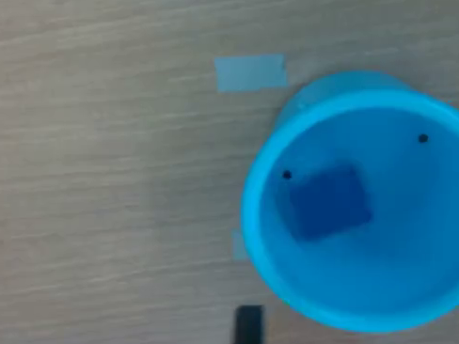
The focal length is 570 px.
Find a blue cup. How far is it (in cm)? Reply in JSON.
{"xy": [377, 195], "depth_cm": 28.5}
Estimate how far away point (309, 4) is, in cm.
26.3
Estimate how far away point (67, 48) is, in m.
0.27
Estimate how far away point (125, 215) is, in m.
0.30
